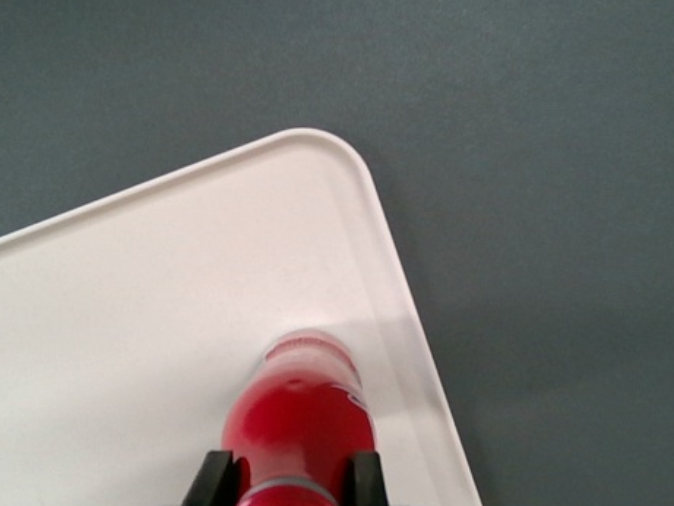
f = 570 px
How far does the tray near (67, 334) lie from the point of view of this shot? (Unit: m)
0.287 m.
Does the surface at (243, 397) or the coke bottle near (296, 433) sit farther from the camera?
The surface at (243, 397).
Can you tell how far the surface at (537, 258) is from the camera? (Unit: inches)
11.3 in.
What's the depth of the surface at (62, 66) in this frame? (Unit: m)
0.279 m.
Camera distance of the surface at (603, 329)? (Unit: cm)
29.0 cm.
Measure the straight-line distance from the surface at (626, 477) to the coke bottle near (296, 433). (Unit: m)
0.231 m.
